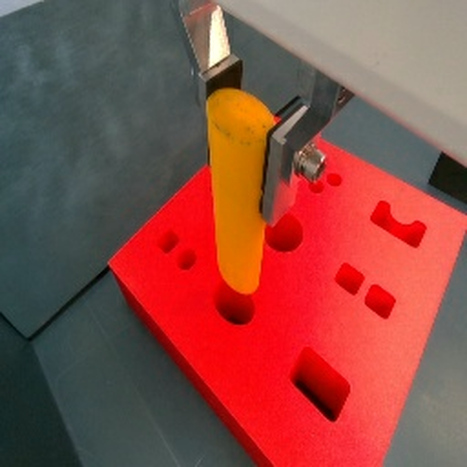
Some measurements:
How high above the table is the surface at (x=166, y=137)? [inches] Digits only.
1.9

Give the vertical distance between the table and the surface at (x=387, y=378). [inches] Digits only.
2.0

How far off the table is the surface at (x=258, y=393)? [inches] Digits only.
2.0

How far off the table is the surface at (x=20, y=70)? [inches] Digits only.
5.2

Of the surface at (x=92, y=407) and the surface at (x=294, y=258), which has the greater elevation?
surface at (x=294, y=258)

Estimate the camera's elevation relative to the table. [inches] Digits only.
9.7

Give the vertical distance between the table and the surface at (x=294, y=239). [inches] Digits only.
1.2

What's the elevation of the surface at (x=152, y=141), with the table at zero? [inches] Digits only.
2.1

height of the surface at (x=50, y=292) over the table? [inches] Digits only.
0.7

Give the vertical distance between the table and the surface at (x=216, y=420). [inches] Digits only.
0.0

